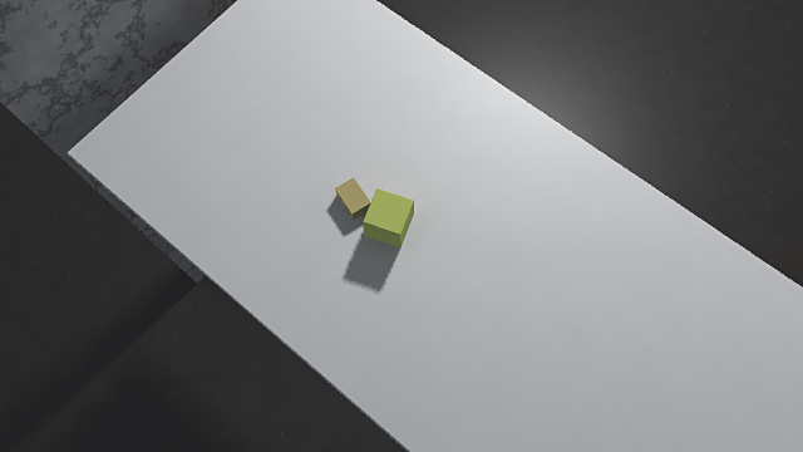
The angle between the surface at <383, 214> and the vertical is 90 deg.
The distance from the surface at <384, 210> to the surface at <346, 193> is 3 inches.
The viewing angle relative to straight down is 21 deg.
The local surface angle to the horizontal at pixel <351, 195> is 0 deg.
